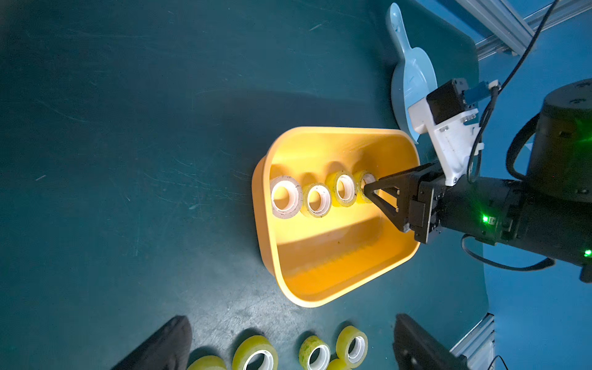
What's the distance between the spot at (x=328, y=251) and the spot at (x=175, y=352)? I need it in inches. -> ~9.1 inches
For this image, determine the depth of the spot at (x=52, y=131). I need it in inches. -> ~6.2 inches
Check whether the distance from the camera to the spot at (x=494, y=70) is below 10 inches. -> no
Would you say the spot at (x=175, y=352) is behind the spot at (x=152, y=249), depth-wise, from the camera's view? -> no
